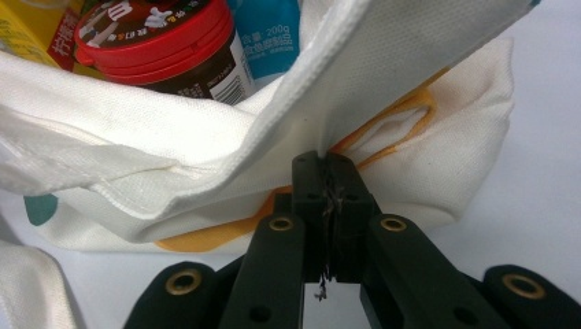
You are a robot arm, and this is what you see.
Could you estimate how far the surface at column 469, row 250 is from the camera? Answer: The surface at column 469, row 250 appears at a camera distance of 5.0 inches.
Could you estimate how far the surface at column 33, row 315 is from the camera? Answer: The surface at column 33, row 315 appears at a camera distance of 4.9 inches.
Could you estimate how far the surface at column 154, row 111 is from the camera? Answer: The surface at column 154, row 111 appears at a camera distance of 4.0 inches.
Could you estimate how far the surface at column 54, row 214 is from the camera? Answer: The surface at column 54, row 214 appears at a camera distance of 5.4 inches.
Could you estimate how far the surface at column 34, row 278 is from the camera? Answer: The surface at column 34, row 278 appears at a camera distance of 5.3 inches.
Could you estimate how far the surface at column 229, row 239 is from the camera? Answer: The surface at column 229, row 239 appears at a camera distance of 4.3 inches.
